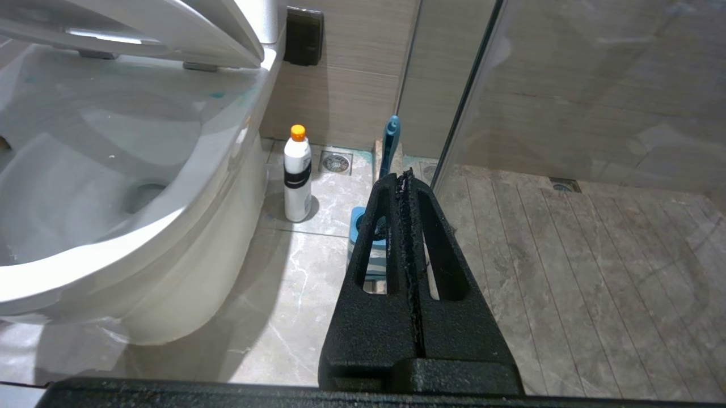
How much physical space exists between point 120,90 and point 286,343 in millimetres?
531

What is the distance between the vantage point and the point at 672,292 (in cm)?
79.3

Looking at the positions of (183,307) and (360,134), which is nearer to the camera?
(183,307)

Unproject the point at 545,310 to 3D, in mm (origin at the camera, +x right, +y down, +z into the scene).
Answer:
(376, 224, 742)

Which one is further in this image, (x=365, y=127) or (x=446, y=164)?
(x=365, y=127)

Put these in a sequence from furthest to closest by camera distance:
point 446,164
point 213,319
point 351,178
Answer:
point 351,178 → point 213,319 → point 446,164

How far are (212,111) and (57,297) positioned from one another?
0.300 meters

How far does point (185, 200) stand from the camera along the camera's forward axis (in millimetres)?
433

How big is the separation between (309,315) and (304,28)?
0.612 metres

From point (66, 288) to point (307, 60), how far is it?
0.671 metres

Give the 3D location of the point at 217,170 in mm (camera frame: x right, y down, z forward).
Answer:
(-188, -41, 475)

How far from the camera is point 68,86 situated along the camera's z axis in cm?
59.0

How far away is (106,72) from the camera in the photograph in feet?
1.979

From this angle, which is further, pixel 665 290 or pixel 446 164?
pixel 665 290

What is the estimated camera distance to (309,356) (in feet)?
2.225

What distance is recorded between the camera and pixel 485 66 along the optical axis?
39.9 cm

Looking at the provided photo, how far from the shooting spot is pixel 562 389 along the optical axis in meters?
0.646

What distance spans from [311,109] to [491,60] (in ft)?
2.267

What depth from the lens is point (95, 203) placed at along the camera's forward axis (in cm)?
59.4

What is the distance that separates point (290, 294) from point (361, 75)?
57.6 cm

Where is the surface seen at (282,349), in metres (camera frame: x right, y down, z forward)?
(-0.149, 0.278, 0.682)

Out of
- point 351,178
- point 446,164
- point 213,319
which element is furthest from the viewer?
point 351,178

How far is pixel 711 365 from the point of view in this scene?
68.7cm
